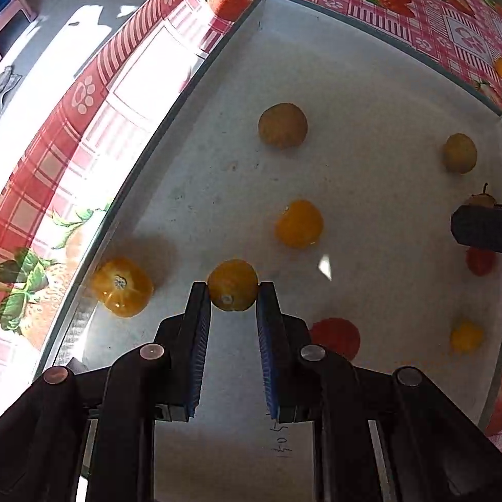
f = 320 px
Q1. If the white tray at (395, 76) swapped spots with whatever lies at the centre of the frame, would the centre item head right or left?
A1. right

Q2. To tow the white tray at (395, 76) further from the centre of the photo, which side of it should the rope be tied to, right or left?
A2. right

